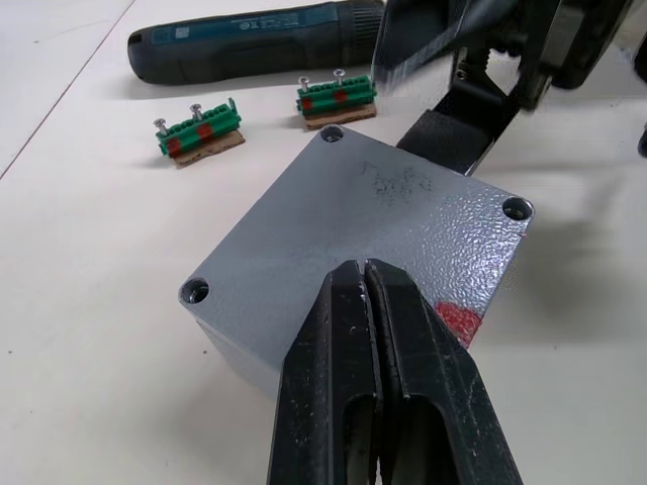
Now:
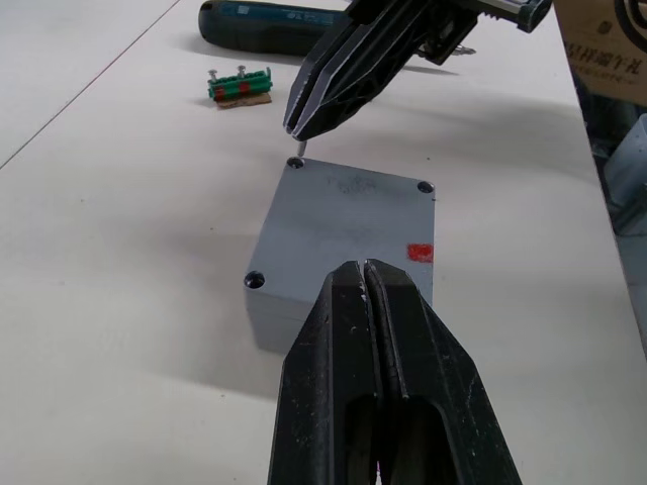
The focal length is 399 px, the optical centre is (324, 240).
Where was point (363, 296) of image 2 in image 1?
on the gripper
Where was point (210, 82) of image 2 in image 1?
[160, 135]
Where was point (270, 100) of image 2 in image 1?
[243, 139]
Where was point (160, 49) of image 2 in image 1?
[89, 104]
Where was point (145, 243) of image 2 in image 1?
[111, 402]
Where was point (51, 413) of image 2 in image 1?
out of view
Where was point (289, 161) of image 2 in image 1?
moved
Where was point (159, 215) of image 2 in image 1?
[125, 350]
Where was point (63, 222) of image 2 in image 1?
out of view
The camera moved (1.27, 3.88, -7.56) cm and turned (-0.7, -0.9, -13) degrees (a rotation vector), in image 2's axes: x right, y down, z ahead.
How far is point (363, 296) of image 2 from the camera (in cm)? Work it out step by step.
Match in image 1: it moves with the camera, so can't triangulate
Estimated depth ≈ 7.5 cm
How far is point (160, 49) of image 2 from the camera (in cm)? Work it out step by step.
Match in image 1: (89, 104)
Lens distortion: small
With the camera's turn undone = (89, 104) rotated by (0.7, 0.9, 13) degrees = (133, 51)
Shift in x = 133 - 160 = -27 px
Pixels from centre = 133 - 324 = -191 px
Depth = (focal length · move right - pixels from centre · move ahead) / shift = (399 · 1.27 - (-191) · (-7.56)) / (-27) = (506.73 - 1443.96) / (-27) = -937.23 / (-27) = 34.7 cm
